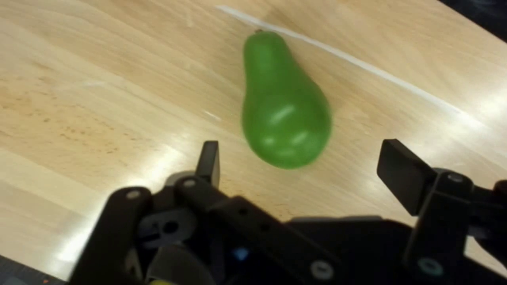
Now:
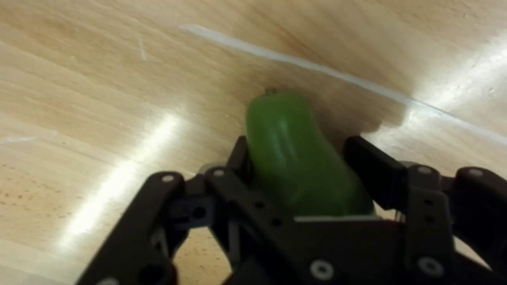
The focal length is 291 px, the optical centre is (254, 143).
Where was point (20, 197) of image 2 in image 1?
[82, 133]
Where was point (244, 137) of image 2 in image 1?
hidden
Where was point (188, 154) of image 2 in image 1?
[210, 97]
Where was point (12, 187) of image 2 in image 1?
[79, 123]
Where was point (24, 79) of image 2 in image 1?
[109, 38]
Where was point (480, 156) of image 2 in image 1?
[408, 102]
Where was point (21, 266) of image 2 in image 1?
[66, 198]
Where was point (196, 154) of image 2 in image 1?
[215, 98]
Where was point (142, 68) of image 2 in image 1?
[187, 33]
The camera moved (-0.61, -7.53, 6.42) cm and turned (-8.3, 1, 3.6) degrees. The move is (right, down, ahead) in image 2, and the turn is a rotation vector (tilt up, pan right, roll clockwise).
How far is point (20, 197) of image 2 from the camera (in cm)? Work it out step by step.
In image 1: (82, 133)
Lens distortion: small
Without the rotation = (82, 133) rotated by (8.3, -1, -3.6) degrees = (71, 101)
Disparity in y = 101 - 197 = -96 px
Pixels from centre = 101 - 143 = -42 px
Depth = (focal length * move down - pixels from centre * move ahead) / disparity = (291 * (-7.53) - (-42) * 6.42) / (-96) = (-2191.23 - (-269.64)) / (-96) = -1921.59 / (-96) = 20.0 cm
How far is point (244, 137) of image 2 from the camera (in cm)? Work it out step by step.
In image 1: hidden, so can't triangulate
Depth ~ 15.1 cm
